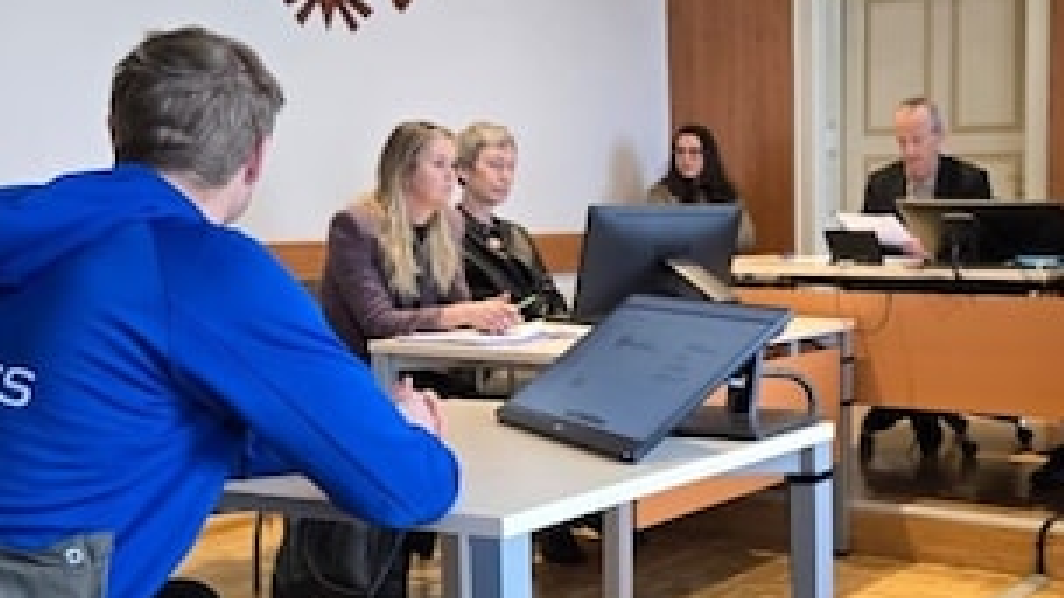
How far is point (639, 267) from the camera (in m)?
3.33
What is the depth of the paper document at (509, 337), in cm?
355.3
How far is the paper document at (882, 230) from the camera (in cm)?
455.1
